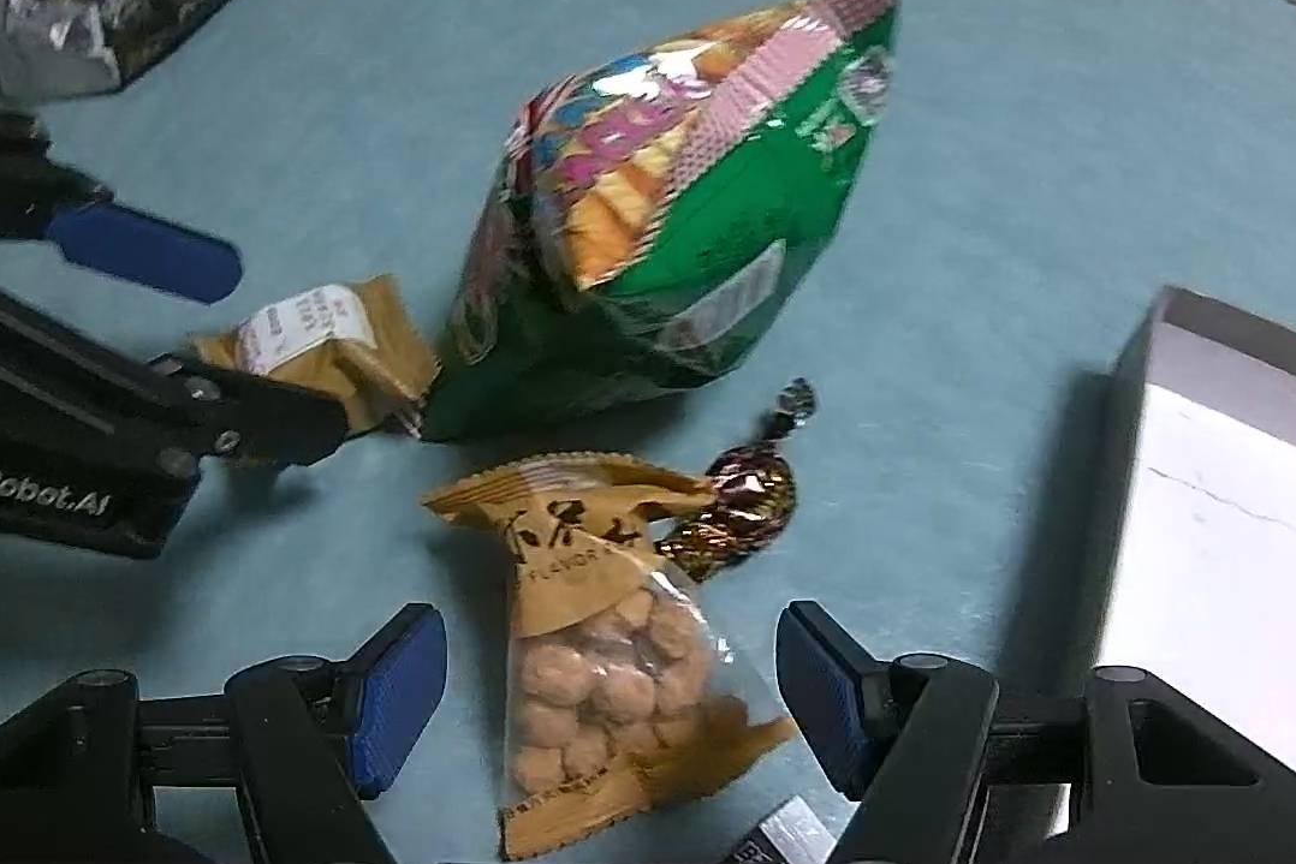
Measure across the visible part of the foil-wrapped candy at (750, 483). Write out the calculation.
True size ≈ 2.3 cm
Endpoints: (721, 454), (789, 521)
Size in pixels = √((789 − 721)² + (521 − 454)²) = 95 px
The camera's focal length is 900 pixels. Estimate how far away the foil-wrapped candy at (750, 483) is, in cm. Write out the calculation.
Distance = focal length × true size ÷ size in pixels = 900 × 2.3 ÷ 95 = 21.8 cm
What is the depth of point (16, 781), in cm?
6.1
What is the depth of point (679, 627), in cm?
16.8
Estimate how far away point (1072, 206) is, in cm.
29.0
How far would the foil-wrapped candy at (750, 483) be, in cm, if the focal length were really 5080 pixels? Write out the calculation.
Distance = focal length × true size ÷ size in pixels = 5080 × 2.3 ÷ 95 = 123.0 cm
